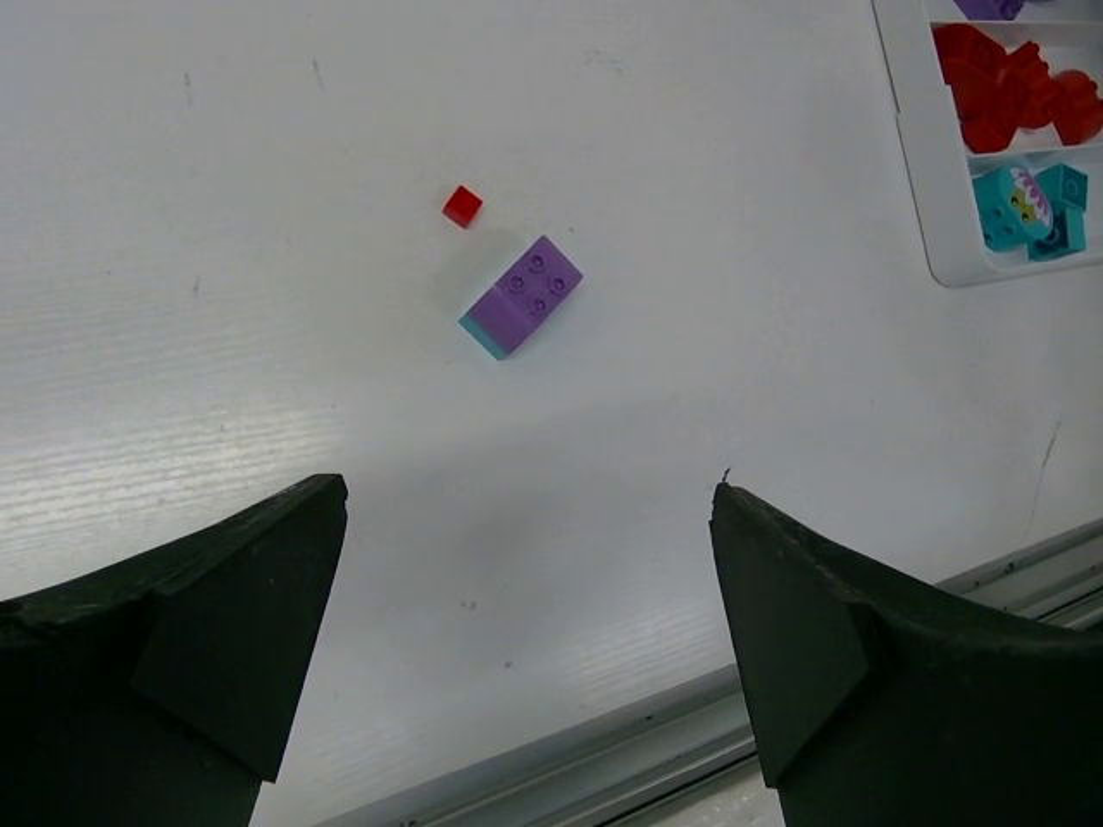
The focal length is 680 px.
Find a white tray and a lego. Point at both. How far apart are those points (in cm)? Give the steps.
White tray: pixel (940, 207), depth ≈ 48.2 cm
Lego: pixel (542, 276), depth ≈ 35.3 cm
Offset across the image ≈ 29.5 cm
Depth offset = 48.2 − 35.3 = 12.9 cm
Distance = √(offset across the image² + depth offset²) = √(29.5² + 12.9²) = 32.2 cm
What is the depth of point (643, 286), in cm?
41.6
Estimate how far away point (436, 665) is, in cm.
35.5
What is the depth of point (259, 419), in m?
0.335
